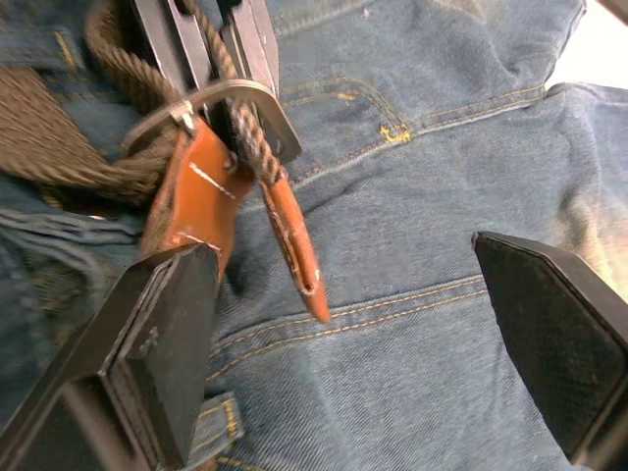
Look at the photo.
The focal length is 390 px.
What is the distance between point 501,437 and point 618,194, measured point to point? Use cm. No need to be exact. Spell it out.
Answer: twenty centimetres
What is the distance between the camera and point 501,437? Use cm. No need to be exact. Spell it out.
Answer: seventeen centimetres
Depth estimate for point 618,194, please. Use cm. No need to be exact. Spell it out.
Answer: twenty-seven centimetres
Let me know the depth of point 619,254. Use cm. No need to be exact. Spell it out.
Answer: twenty-five centimetres
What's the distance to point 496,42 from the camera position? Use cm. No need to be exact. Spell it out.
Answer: twenty-six centimetres
